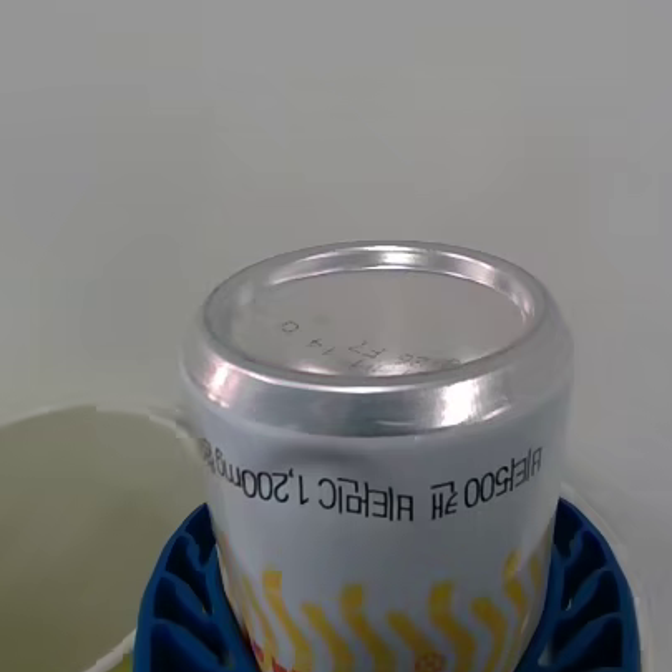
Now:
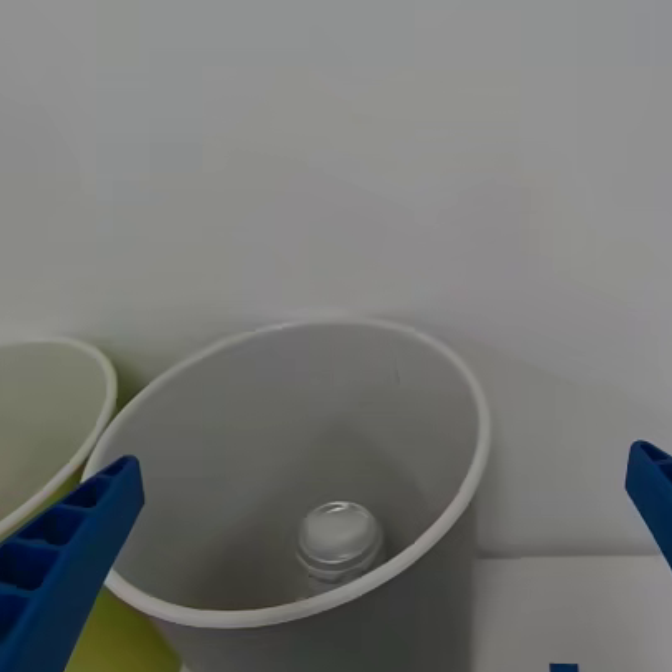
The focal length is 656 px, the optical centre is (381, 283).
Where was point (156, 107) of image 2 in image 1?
[321, 213]
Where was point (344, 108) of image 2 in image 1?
[537, 255]
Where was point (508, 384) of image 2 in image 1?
[643, 560]
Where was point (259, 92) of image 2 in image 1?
[443, 220]
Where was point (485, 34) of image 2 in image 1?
out of view
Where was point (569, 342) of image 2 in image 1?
out of view
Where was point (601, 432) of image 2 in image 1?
out of view
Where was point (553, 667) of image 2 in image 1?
out of view
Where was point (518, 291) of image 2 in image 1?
out of view
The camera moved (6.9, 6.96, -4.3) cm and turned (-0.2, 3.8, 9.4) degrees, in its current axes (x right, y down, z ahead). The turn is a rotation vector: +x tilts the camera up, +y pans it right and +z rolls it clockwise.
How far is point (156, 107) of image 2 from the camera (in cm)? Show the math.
Same point in image 1: (321, 213)
Lens distortion: small
With the camera's turn undone = (321, 213) rotated by (0.2, -3.8, -9.4) degrees = (266, 224)
Disparity in y = 224 - 107 = 117 px
Pixels from centre = 224 - 283 = -59 px
Depth = (focal length * move down - pixels from centre * move ahead) / disparity = (656 * 6.96 - (-59) * (-4.3)) / 117 = (4565.76 - 253.7) / 117 = 4312.06 / 117 = 36.9 cm
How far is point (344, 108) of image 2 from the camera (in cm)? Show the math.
Same point in image 1: (537, 255)
Lens distortion: small
With the camera's turn undone = (537, 255) rotated by (0.2, -3.8, -9.4) degrees = (485, 232)
Disparity in x = 485 - 344 = 141 px
Pixels from centre = 485 - 381 = 104 px
Depth = (focal length * move right - pixels from centre * move ahead) / disparity = (656 * 6.9 - 104 * (-4.3)) / 141 = (4526.4 - (-447.2)) / 141 = 4973.6 / 141 = 35.3 cm
